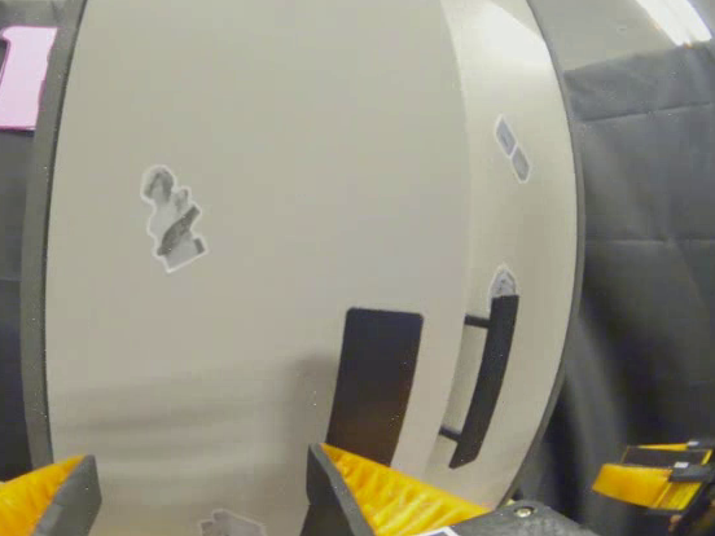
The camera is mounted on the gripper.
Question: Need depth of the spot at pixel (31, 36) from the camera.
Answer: Approximately 63.0 cm.

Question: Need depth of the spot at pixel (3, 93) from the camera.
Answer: Approximately 59.3 cm.

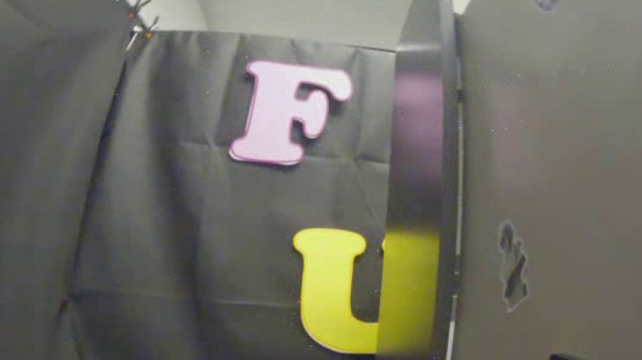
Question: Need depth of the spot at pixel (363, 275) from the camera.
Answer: Approximately 92.3 cm.

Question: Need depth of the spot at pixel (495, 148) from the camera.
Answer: Approximately 34.8 cm.

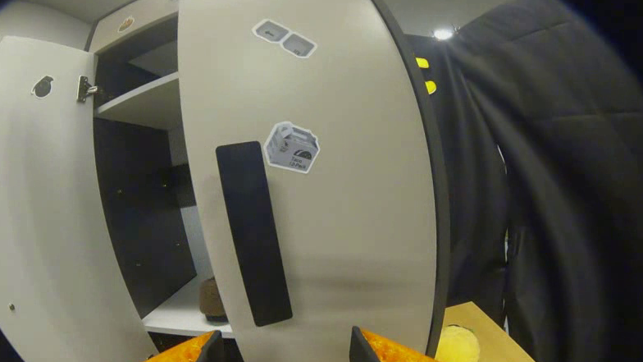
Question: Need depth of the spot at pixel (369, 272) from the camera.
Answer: Approximately 24.9 cm.

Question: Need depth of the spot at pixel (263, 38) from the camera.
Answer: Approximately 22.4 cm.

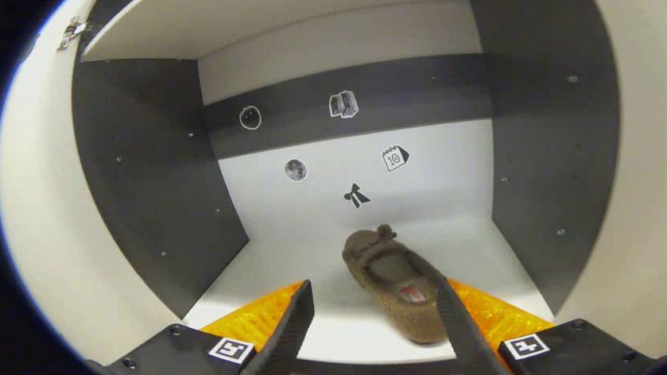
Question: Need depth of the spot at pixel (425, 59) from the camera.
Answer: Approximately 32.5 cm.

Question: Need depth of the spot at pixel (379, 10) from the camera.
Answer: Approximately 30.9 cm.

